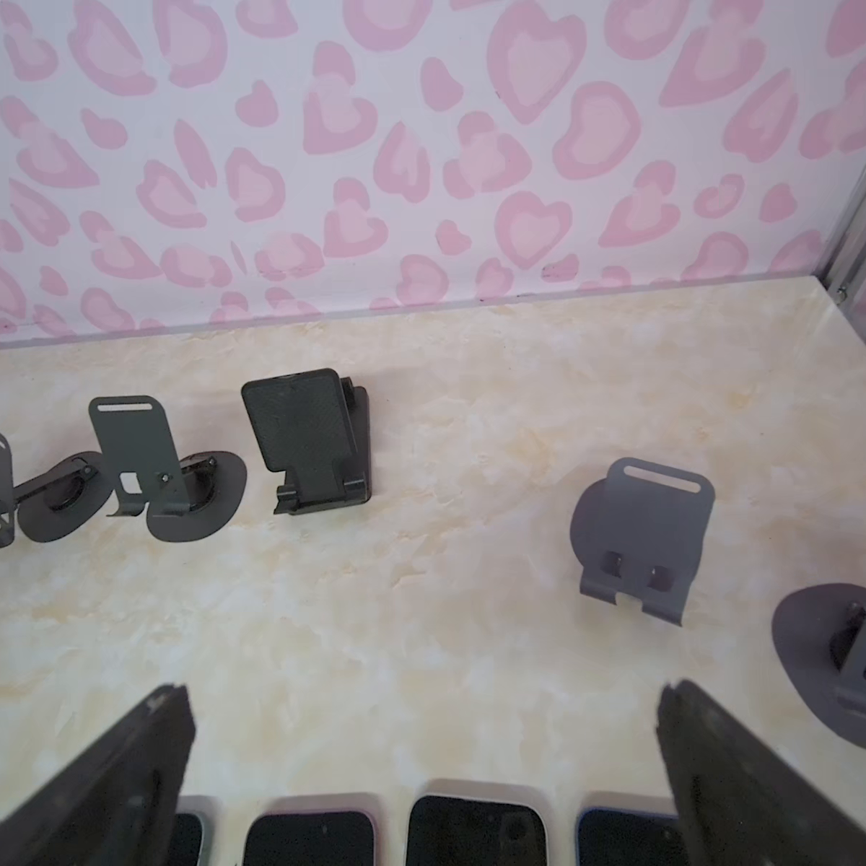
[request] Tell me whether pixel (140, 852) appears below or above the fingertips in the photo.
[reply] Pixel (140, 852) appears below the fingertips in the photo.
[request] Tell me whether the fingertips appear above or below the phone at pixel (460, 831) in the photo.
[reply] The fingertips appear above the phone at pixel (460, 831) in the photo.
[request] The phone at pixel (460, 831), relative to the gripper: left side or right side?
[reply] Going by the photo, right.
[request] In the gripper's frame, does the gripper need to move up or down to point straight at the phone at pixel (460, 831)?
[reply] To aim directly at the phone at pixel (460, 831), the end effector must shift, in its own frame, down.
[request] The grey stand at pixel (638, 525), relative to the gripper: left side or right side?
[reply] Going by the photo, right.
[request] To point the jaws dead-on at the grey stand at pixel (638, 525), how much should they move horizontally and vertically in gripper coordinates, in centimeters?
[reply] The gripper should go 13.3 centimeters right and 8.8 centimeters down.
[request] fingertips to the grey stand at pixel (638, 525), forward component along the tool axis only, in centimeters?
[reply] I'd say 17.3 centimeters.
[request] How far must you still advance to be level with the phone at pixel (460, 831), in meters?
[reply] Something like 0.073 meters.
